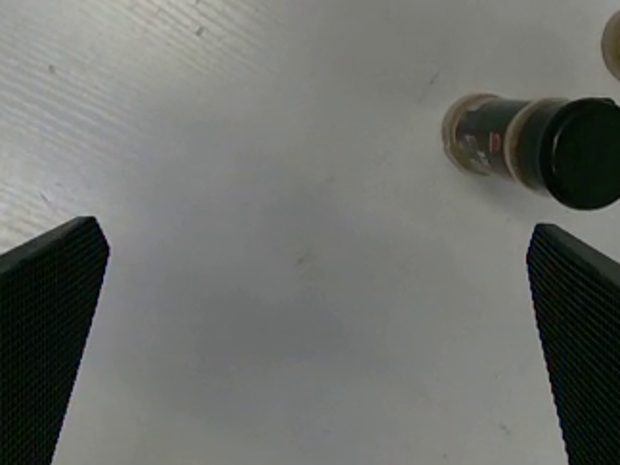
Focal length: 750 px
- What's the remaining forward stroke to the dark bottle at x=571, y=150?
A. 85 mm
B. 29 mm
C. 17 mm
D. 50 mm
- A
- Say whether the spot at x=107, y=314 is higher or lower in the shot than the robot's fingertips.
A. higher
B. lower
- B
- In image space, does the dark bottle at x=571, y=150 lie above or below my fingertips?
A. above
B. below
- A
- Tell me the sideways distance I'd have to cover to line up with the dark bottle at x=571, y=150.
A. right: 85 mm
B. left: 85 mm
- A
